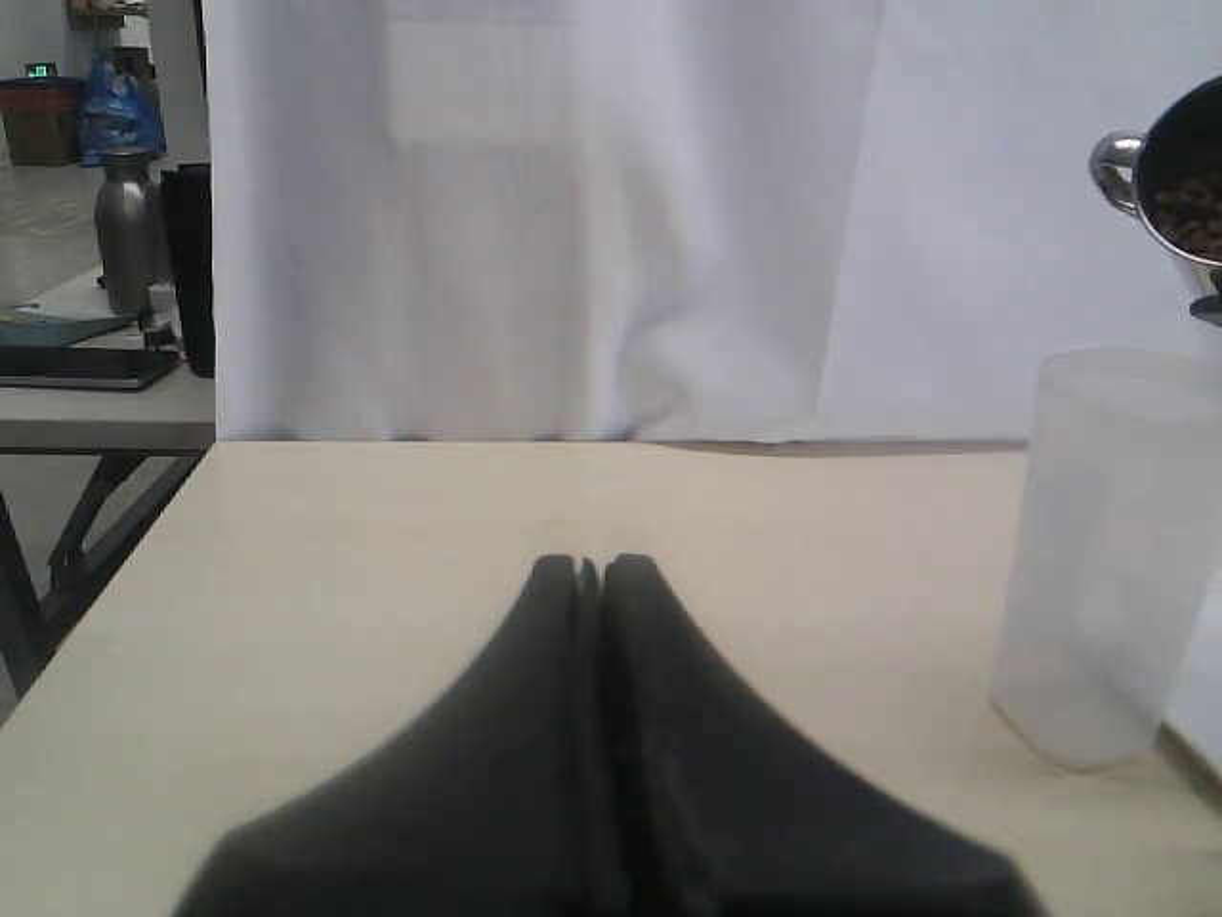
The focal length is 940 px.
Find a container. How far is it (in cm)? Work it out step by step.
Pixel: (1114, 556)
Edges: (1084, 767), (1147, 351)
Span in the image = sqrt((1147 - 1084)^2 + (767 - 351)^2) = 421 px
Real span ≈ 17.1 cm
Depth = focal length * real span / span in the image = 940 * 17.1 / 421 = 38.2 cm
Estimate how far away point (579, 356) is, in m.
0.647
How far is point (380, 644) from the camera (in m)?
0.456
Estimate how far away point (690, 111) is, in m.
0.586
